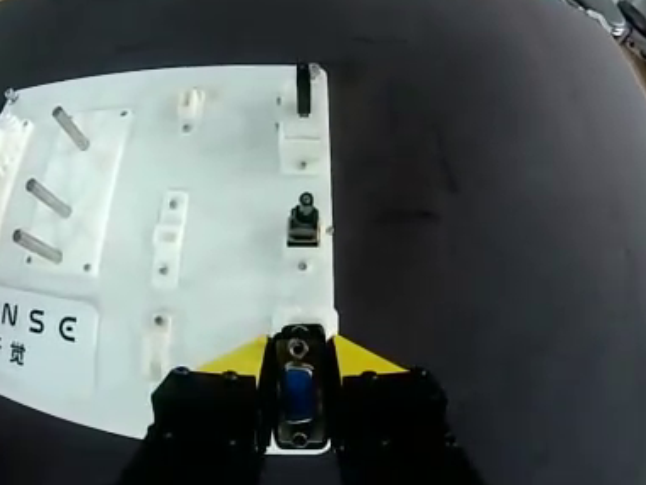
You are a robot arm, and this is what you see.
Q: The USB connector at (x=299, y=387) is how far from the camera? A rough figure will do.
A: 10 cm.
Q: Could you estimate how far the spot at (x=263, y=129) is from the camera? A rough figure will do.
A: 22 cm.
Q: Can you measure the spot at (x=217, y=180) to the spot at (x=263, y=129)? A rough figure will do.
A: 5 cm.
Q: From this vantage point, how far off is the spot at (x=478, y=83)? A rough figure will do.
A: 26 cm.
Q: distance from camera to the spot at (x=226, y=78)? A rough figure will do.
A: 23 cm.
